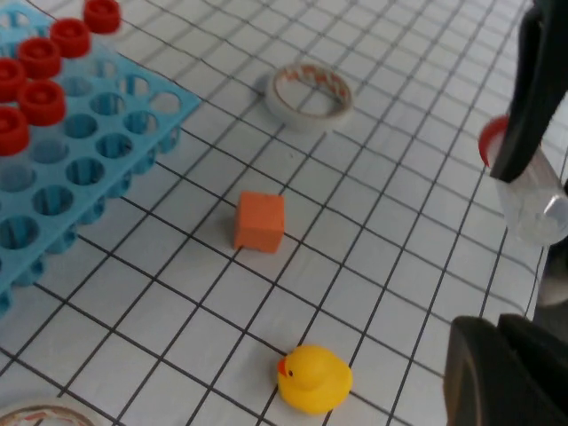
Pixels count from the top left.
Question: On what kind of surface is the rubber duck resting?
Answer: A light tiled surface

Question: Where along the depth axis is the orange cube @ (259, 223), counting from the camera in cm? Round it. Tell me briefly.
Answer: Roughly 41 centimetres from the viewpoint.

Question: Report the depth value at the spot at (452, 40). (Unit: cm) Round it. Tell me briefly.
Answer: Looks like 72 centimetres.

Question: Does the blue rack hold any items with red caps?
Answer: Yes, it holds several.

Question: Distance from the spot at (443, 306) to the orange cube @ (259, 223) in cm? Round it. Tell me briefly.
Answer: Straight line: 17 centimetres.

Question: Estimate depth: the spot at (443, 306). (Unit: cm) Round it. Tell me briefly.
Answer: Somewhere near 45 centimetres.

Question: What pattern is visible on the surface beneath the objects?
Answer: The surface has a grid of dark lines that divides it into pale squares.

